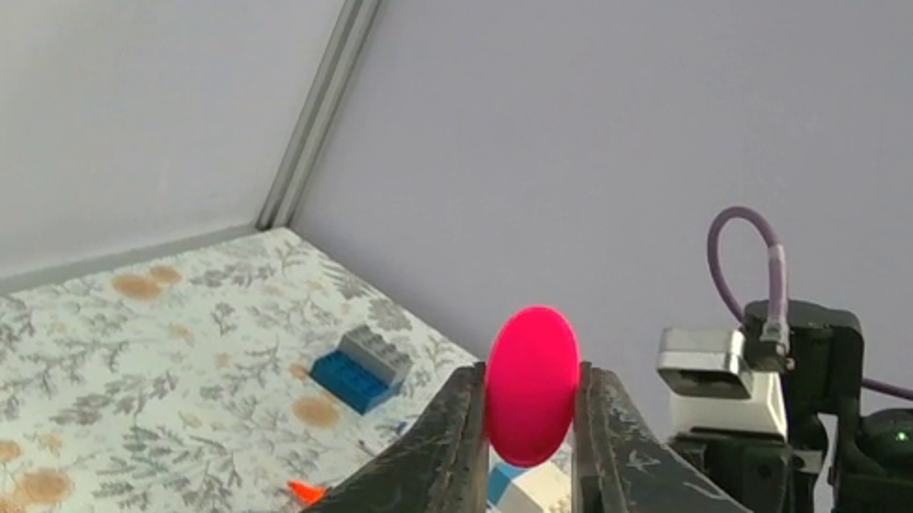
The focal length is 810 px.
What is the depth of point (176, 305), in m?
0.72
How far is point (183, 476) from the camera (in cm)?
55.9
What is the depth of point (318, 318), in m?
0.81
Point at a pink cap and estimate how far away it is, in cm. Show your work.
Pixel: (533, 362)
Opposite edges: (485, 382), (576, 391)
Span in the image = sqrt((576 - 485)^2 + (391 - 382)^2) = 91 px
Real span ≈ 1.5 cm
Depth = focal length * real span / span in the image = 810 * 1.5 / 91 = 13.4 cm
